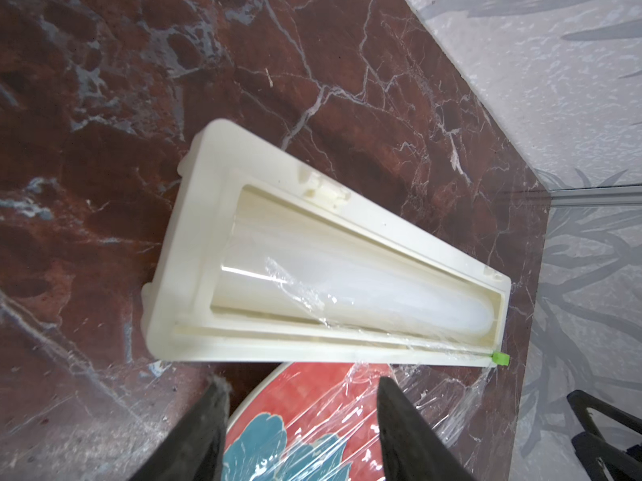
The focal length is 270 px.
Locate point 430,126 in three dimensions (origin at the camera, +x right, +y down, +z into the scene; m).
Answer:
(0.130, -0.128, 0.336)

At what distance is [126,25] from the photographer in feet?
0.47

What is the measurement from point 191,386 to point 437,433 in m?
0.37

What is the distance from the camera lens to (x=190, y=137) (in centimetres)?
16.7

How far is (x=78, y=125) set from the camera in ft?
0.43

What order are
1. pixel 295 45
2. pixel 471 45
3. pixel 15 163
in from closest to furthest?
pixel 15 163
pixel 295 45
pixel 471 45

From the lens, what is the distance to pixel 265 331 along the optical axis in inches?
5.09

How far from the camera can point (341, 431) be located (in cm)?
25.4

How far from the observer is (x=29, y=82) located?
0.12m

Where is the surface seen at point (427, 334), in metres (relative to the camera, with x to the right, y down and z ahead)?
(0.088, 0.074, 0.235)

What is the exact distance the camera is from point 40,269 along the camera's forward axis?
126 mm

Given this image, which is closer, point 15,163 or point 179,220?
point 179,220

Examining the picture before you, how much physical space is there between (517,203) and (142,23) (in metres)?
0.61

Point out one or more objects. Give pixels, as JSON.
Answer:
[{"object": "cream dispenser box", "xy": [335, 267]}]

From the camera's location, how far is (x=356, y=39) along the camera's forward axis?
251 millimetres

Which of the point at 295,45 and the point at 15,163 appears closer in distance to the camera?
the point at 15,163

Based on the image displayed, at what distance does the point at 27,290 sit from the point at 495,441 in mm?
716

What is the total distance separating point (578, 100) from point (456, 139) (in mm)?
221
